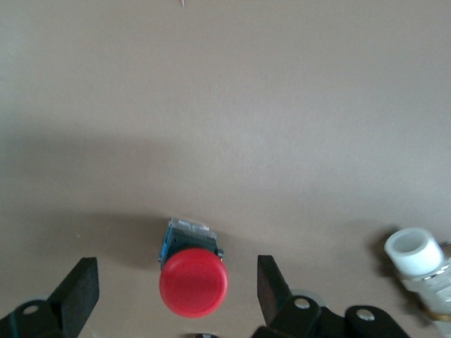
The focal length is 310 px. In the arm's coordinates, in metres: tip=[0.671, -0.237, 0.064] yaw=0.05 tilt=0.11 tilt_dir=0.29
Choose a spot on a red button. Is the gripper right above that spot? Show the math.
Red button: at (193, 281)
Spot straight below the gripper: (178, 266)
Offset right in the image ≈ 0.008 m
Offset up in the image ≈ -0.008 m
Image right, in the arm's axes = (cos(yaw), sin(yaw)) = (cos(0.05), sin(0.05)) = (0.999, 0.050)
Image up, in the arm's axes = (-sin(yaw), cos(yaw)) = (-0.050, 0.999)
Move = offset right × image right + offset up × image up = 0.008 × (0.999, 0.050) + (-0.008) × (-0.050, 0.999) = (0.008, -0.008) m
New position = tip + move = (0.671, -0.237) + (0.008, -0.008) = (0.679, -0.245) m
Distance to move = √(0.008² + (-0.008)²) = 0.011 m
Lined up (within 0.02 m)? 0.011 < 0.02, so yes
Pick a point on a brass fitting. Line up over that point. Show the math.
Brass fitting: at (417, 254)
Spot straight below the gripper: (178, 266)
Offset right in the image ≈ 0.174 m
Offset up in the image ≈ -0.021 m (measured parallel to the ground, though from here the point appears above the landing spot)
Image right, in the arm's axes = (cos(yaw), sin(yaw)) = (cos(0.05), sin(0.05)) = (0.999, 0.050)
Image up, in the arm's axes = (-sin(yaw), cos(yaw)) = (-0.050, 0.999)
Move = offset right × image right + offset up × image up = 0.174 × (0.999, 0.050) + (-0.021) × (-0.050, 0.999) = (0.175, -0.012) m
New position = tip + move = (0.671, -0.237) + (0.175, -0.012) = (0.846, -0.249) m
Distance to move = √(0.175² + (-0.012)²) = 0.175 m
Lined up to begin with (within 0.02 m)? 0.175 ≥ 0.02, so no
